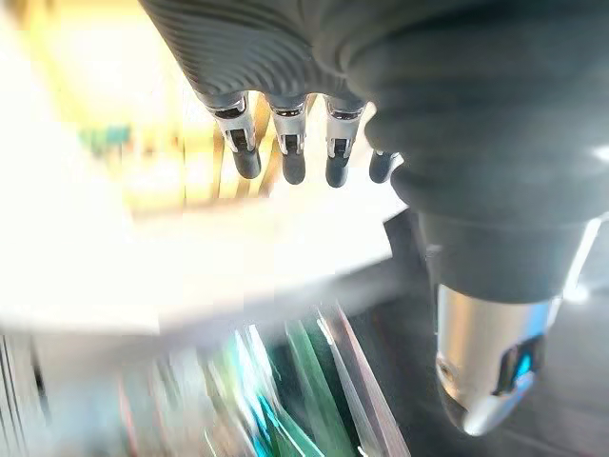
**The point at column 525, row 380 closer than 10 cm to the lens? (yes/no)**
yes

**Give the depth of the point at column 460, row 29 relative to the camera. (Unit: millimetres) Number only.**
43

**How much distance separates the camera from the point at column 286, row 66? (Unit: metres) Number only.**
0.080

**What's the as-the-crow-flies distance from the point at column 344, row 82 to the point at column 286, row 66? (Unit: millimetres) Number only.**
18

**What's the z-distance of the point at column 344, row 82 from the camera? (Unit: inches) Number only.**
3.5

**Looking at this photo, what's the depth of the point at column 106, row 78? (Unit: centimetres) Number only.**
24.5

